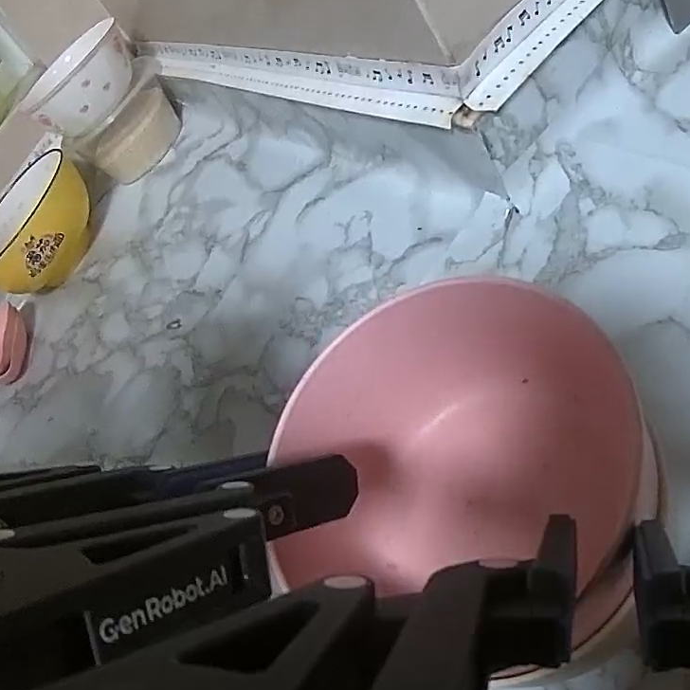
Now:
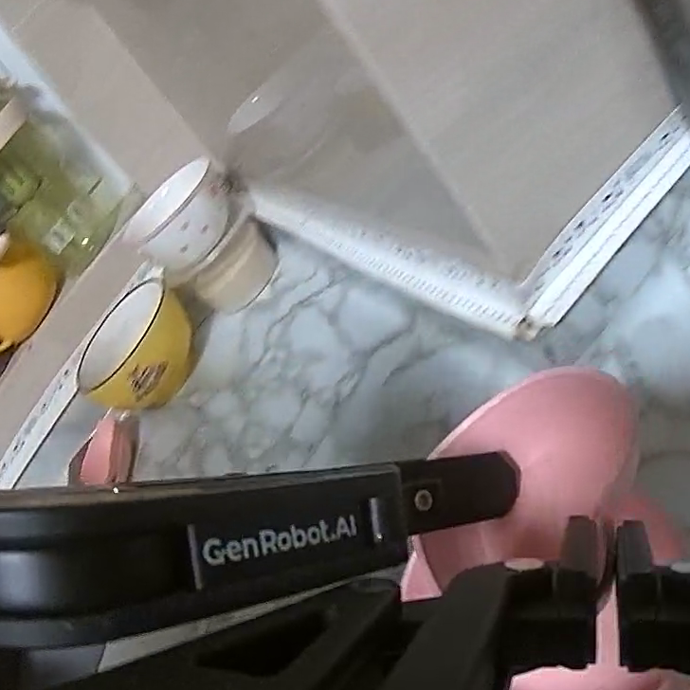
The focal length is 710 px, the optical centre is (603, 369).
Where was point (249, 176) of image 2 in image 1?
[156, 39]
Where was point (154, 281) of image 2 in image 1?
[52, 152]
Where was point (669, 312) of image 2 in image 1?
[615, 114]
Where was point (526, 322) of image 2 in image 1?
[463, 110]
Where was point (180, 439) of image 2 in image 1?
[77, 314]
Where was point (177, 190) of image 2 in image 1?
[80, 50]
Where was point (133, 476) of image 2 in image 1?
[28, 362]
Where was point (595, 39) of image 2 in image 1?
out of view
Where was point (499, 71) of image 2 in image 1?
out of view
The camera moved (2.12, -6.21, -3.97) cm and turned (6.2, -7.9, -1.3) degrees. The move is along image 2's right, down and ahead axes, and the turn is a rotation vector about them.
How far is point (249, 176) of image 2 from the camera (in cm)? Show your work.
Same point in image 1: (156, 39)
Lens distortion: too large to triangulate
Estimated depth ≈ 58.0 cm
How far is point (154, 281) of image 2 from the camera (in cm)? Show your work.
Same point in image 1: (52, 152)
Lens distortion: too large to triangulate
Estimated depth ≈ 57.4 cm
